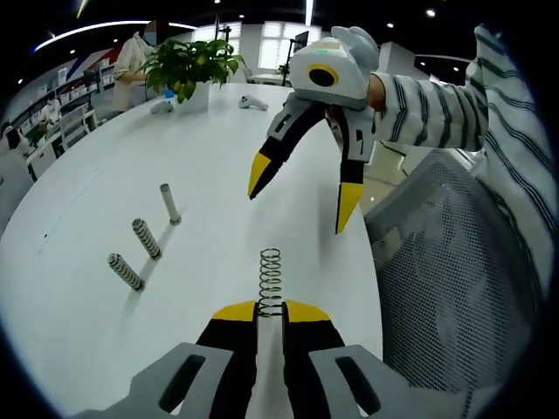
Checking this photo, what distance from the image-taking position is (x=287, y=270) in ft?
0.65

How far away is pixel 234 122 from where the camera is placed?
510mm

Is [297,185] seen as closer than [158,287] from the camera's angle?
No

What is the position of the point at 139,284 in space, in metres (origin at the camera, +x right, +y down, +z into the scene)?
(-0.143, 0.070, 0.147)

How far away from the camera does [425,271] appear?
6.68 inches

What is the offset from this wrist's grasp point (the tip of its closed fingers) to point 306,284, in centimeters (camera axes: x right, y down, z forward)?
(3.0, 1.3, 7.2)

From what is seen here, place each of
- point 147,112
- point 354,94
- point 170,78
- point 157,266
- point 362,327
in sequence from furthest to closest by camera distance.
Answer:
point 147,112, point 170,78, point 157,266, point 362,327, point 354,94

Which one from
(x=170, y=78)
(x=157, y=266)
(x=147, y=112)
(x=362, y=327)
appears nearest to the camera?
(x=362, y=327)

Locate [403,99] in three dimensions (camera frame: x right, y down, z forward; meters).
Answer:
(0.166, -0.152, 0.160)

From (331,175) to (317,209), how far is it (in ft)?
0.37

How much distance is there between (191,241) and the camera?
0.676 feet

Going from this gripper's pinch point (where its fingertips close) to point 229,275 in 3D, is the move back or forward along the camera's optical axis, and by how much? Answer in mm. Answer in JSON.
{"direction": "forward", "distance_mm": 68}

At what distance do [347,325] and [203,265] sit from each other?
16.6cm

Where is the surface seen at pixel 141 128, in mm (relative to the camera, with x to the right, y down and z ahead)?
(-481, -320, 481)

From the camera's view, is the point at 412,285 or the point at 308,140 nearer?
the point at 412,285

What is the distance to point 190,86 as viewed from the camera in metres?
0.48

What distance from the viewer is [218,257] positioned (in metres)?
0.20

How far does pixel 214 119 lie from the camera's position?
52.8 cm

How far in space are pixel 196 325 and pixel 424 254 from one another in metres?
0.28

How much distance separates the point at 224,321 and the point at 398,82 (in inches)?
11.86

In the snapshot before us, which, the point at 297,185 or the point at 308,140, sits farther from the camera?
the point at 308,140

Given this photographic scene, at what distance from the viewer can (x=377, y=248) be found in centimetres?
25.7

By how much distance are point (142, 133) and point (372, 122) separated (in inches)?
24.84

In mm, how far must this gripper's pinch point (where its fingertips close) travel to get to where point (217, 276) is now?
92

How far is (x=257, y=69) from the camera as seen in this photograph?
368.0 cm

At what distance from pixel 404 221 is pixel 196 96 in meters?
0.75

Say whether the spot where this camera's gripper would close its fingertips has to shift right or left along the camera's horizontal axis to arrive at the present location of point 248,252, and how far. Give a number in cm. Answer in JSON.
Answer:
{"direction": "left", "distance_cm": 3.4}
